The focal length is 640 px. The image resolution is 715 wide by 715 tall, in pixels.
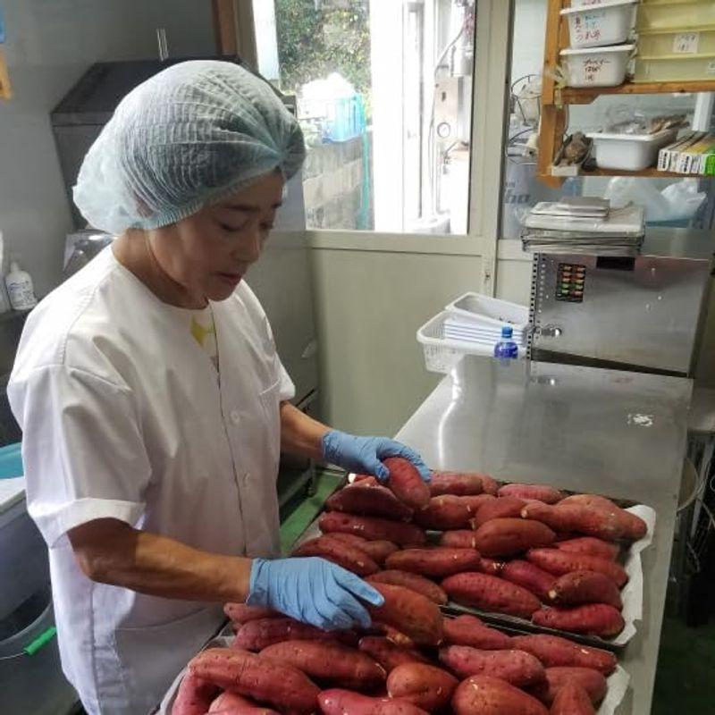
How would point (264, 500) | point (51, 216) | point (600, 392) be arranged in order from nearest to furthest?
point (264, 500)
point (600, 392)
point (51, 216)

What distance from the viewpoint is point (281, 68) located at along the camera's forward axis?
8.79 ft

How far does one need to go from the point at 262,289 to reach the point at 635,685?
1875mm

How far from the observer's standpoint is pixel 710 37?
154 cm

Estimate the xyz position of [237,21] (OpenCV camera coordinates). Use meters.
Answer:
(-0.48, -1.34, 2.58)

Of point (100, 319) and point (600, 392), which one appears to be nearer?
point (100, 319)

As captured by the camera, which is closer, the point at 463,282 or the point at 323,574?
the point at 323,574

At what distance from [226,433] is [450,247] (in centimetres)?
167

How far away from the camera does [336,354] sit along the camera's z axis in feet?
9.61

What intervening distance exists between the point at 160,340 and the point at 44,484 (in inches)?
10.2

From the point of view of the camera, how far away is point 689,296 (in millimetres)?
1740

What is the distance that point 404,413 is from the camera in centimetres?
292

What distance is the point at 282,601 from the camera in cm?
87

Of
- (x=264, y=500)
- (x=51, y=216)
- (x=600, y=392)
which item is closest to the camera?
(x=264, y=500)

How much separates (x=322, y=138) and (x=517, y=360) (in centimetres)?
137

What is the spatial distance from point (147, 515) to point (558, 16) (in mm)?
1593

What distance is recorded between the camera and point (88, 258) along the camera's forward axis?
2148 mm

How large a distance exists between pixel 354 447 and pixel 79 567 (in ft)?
1.69

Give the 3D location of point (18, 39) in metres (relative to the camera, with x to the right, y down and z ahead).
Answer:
(-1.04, -0.98, 1.99)

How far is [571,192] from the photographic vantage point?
2.37 m

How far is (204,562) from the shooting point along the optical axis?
0.90 m

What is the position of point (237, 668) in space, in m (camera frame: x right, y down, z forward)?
(-0.15, 0.39, 0.81)
